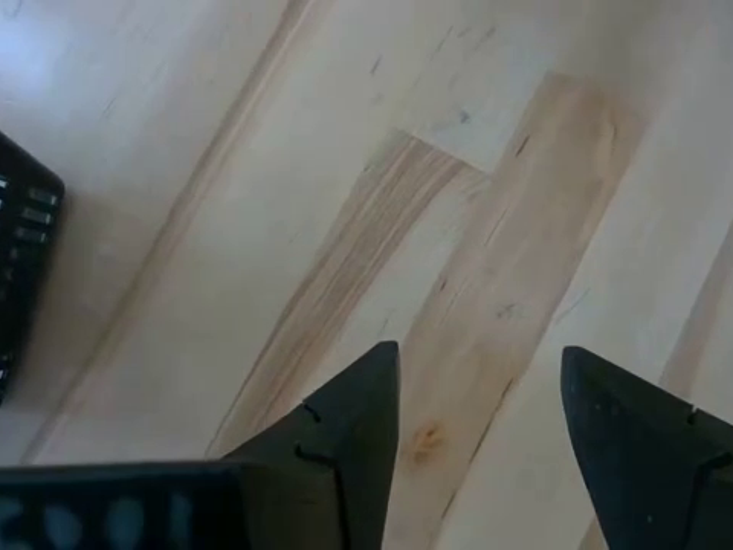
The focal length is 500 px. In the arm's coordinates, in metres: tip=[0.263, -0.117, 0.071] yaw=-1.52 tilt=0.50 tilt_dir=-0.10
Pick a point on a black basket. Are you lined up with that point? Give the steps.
Black basket: at (3, 188)
Going straight down, the gripper lands at: (455, 359)
Offset right in the picture ≈ -0.141 m
Offset up in the picture ≈ 0.052 m
Picture right, in the arm's axes = (cos(yaw), sin(yaw)) = (cos(-1.52), sin(-1.52)) = (0.051, -0.999)
Picture up, in the arm's axes = (-sin(yaw), cos(yaw)) = (0.999, 0.051)
Move = offset right × picture right + offset up × picture up = -0.141 × (0.051, -0.999) + 0.052 × (0.999, 0.051) = (0.045, 0.144) m
New position = tip + move = (0.263, -0.117) + (0.045, 0.144) = (0.308, 0.027) m
Length of the move = √(0.045² + 0.144²) = 0.151 m
Lined up (within 0.02 m)? 0.151 ≥ 0.02, so no
